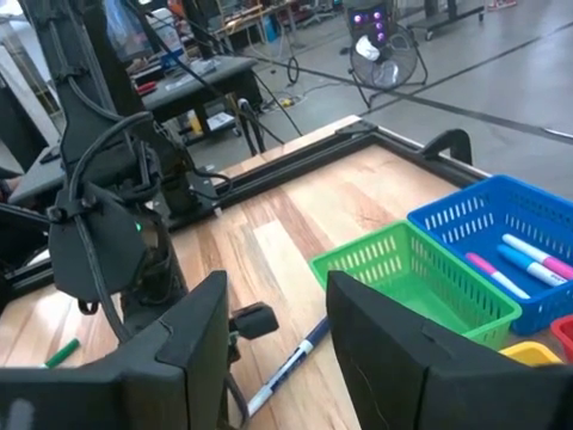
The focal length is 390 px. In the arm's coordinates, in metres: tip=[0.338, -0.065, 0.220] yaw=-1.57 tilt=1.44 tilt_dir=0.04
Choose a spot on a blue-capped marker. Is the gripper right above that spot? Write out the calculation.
Blue-capped marker: at (513, 256)
Where the gripper would land: below the picture
Offset right in the picture ~ 0.201 m
Offset up in the picture ~ 0.221 m
Picture right, in the arm's axes = (cos(yaw), sin(yaw)) = (cos(-1.57), sin(-1.57)) = (0.001, -1.000)
Picture up, in the arm's axes = (-sin(yaw), cos(yaw)) = (1.000, 0.001)
Move = offset right * picture right + offset up * picture up = 0.201 * (0.001, -1.000) + 0.221 * (1.000, 0.001) = (0.221, -0.201) m
New position = tip + move = (0.338, -0.065) + (0.221, -0.201) = (0.559, -0.266) m
Distance to move = sqrt(0.221**2 + (-0.201)**2) = 0.299 m
Lined up (within 0.02 m)? 0.299 >= 0.02, so no
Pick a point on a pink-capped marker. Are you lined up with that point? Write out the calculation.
Pink-capped marker: at (550, 262)
Where the gripper would land: below the picture
Offset right in the picture ~ 0.218 m
Offset up in the picture ~ 0.196 m
Picture right, in the arm's axes = (cos(yaw), sin(yaw)) = (cos(-1.57), sin(-1.57)) = (0.001, -1.000)
Picture up, in the arm's axes = (-sin(yaw), cos(yaw)) = (1.000, 0.001)
Move = offset right * picture right + offset up * picture up = 0.218 * (0.001, -1.000) + 0.196 * (1.000, 0.001) = (0.196, -0.218) m
New position = tip + move = (0.338, -0.065) + (0.196, -0.218) = (0.534, -0.283) m
Distance to move = sqrt(0.196**2 + (-0.218)**2) = 0.293 m
Lined up (within 0.02 m)? 0.293 >= 0.02, so no
